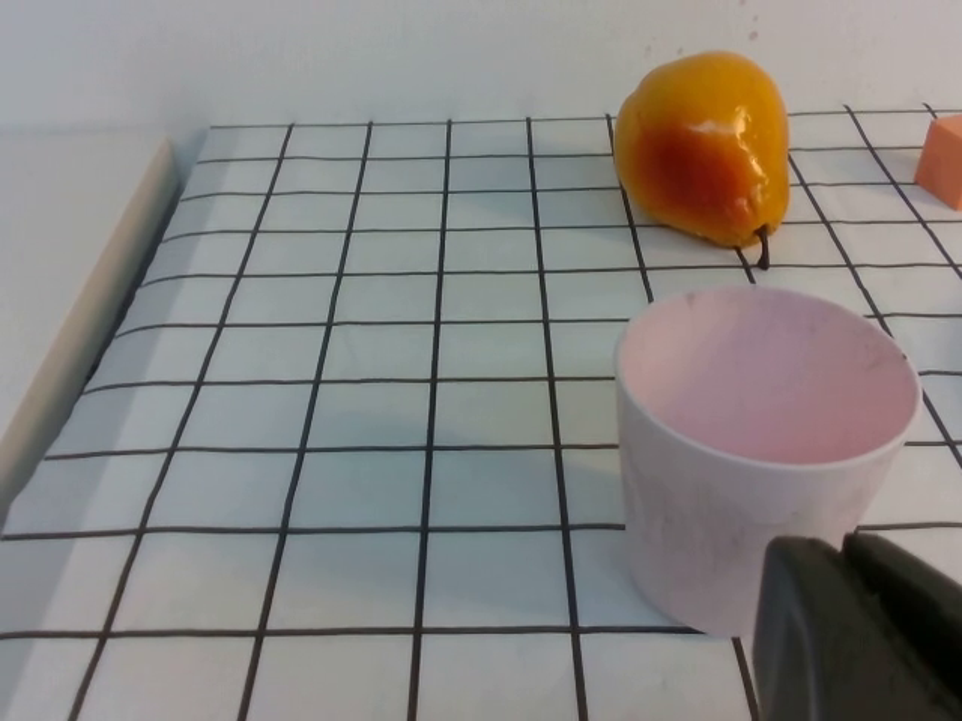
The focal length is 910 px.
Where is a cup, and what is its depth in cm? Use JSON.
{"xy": [770, 404], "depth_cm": 29.7}
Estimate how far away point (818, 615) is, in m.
0.09
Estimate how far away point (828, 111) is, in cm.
58.2
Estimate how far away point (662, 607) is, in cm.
29.7
